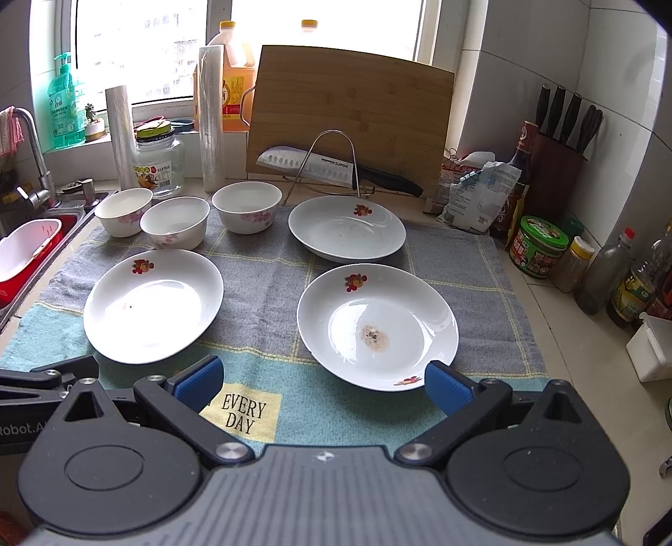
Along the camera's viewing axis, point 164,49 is 545 millimeters out.
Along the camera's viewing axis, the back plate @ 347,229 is 514 millimeters out.
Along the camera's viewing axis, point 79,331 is 311 millimeters out.
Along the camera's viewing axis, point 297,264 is 443 millimeters out.
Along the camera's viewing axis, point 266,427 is 270 millimeters out.
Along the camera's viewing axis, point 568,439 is 48 millimeters out.
